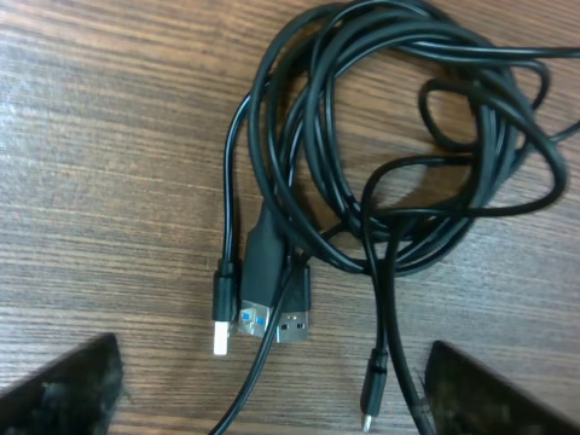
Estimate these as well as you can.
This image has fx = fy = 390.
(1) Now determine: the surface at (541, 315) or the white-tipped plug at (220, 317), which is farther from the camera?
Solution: The surface at (541, 315)
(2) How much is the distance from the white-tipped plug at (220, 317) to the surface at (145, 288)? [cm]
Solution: 2.9 cm
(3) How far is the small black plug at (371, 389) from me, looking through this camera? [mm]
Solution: 146 mm
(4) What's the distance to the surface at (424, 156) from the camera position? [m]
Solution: 0.159 m
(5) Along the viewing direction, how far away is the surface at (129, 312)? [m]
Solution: 0.139 m
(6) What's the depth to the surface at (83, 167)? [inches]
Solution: 5.1 in
